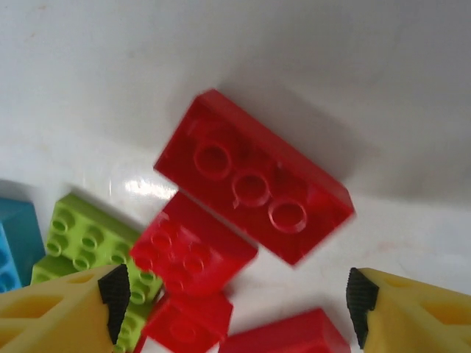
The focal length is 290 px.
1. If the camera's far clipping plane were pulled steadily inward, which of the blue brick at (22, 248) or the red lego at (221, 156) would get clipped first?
the blue brick
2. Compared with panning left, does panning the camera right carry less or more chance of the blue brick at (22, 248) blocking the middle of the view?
less
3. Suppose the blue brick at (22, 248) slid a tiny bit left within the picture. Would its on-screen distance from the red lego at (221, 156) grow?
yes
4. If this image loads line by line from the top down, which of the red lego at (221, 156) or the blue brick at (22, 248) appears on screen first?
the red lego
